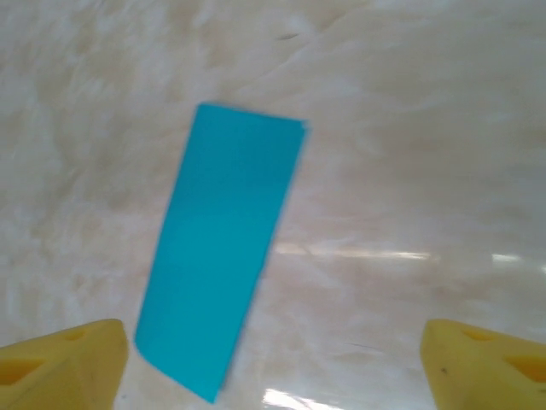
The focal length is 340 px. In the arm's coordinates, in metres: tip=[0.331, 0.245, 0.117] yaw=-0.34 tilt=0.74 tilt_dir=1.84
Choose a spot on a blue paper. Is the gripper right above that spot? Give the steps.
Blue paper: at (240, 160)
Where the gripper would land: (360, 294)
Error right in the image ~ -0.078 m
Error up in the image ~ 0.086 m
Image right, in the arm's axes = (cos(yaw), sin(yaw)) = (cos(-0.34), sin(-0.34)) = (0.943, -0.333)
Image up, in the arm's axes = (-sin(yaw), cos(yaw)) = (0.333, 0.943)
Move = error right * image right + error up * image up = -0.078 * (0.943, -0.333) + 0.086 * (0.333, 0.943) = (-0.045, 0.107) m
Target = tip + move = (0.331, 0.245) + (-0.045, 0.107) = (0.286, 0.352) m
Length of the move = sqrt((-0.045)**2 + 0.107**2) = 0.116 m
Lined up (within 0.02 m)? 0.116 >= 0.02, so no
